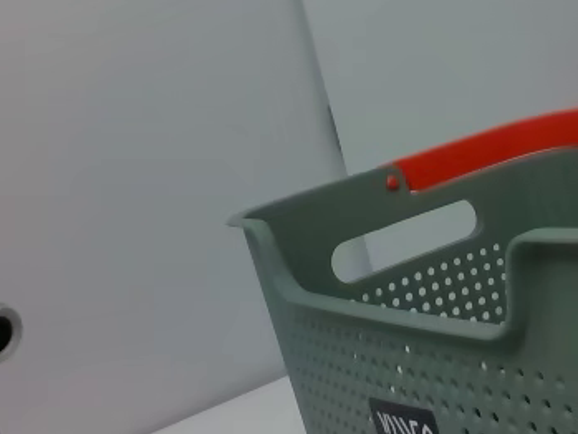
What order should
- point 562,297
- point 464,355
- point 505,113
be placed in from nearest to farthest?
point 562,297
point 464,355
point 505,113

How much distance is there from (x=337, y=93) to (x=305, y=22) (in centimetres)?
7.5

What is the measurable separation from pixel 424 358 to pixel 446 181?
26.2cm

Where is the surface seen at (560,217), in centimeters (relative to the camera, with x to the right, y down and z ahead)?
(18.2, 0.1, 66.0)

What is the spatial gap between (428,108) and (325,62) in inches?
6.01

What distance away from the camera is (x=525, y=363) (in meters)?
0.349

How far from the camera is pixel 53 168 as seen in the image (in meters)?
0.858

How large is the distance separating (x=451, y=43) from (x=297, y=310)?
1.106ft

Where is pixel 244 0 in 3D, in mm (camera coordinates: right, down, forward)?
(-41, -198, 919)

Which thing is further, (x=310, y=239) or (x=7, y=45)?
(x=7, y=45)

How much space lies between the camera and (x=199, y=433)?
33.35 inches

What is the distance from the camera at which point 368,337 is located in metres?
0.446

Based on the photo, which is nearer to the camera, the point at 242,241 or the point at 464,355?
the point at 464,355

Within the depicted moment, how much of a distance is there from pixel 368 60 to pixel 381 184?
26.4 centimetres

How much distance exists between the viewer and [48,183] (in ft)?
2.809

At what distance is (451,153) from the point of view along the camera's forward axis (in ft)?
2.146

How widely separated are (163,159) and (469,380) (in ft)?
1.805

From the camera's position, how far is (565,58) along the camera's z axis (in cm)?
66.5

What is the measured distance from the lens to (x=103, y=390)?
87.6cm

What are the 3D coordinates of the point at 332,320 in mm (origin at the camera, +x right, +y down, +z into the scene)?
(20, 49, 477)

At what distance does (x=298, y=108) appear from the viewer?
37.08 inches

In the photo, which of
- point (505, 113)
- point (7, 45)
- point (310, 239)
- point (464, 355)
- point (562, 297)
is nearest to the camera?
point (562, 297)
